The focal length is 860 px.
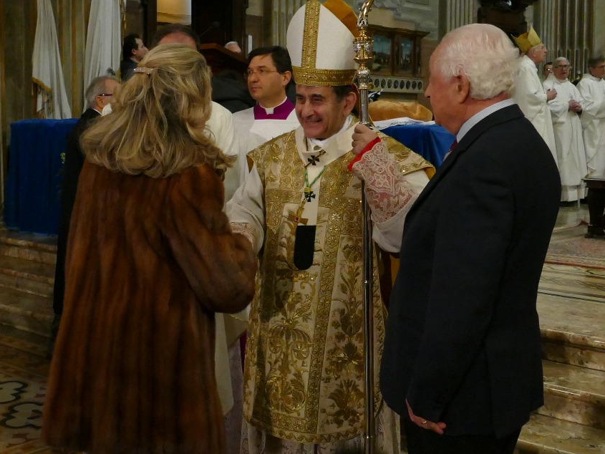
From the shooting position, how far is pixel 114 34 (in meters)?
6.82

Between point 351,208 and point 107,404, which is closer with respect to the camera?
point 107,404

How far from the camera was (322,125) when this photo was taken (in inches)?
100

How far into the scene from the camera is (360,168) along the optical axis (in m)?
2.25

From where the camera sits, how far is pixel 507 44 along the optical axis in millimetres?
1855

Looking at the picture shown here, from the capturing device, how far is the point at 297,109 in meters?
2.59

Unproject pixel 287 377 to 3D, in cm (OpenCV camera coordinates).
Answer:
(-5, 44, 258)

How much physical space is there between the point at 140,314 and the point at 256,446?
833mm

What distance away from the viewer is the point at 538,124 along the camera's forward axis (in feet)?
29.4

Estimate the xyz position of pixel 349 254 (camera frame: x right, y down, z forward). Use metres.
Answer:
(0.14, 0.08, 2.60)

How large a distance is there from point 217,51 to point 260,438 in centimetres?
320

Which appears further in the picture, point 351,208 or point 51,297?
point 51,297

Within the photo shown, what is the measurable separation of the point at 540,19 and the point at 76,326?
14906 mm

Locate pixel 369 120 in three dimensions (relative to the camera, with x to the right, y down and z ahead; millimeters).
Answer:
(195, -316, 2551)

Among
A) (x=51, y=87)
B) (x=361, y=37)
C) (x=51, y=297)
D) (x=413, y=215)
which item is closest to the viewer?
(x=413, y=215)

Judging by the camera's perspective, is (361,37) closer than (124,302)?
No

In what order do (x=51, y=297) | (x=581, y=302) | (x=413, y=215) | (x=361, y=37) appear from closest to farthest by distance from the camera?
(x=413, y=215) → (x=361, y=37) → (x=581, y=302) → (x=51, y=297)

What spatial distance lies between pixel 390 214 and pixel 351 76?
52 cm

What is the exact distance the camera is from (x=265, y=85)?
3.83 meters

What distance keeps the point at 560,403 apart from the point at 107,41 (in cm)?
461

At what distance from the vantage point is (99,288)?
6.72 ft

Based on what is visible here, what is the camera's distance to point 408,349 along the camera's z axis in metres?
1.94

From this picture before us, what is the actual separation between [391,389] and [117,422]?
0.65 m
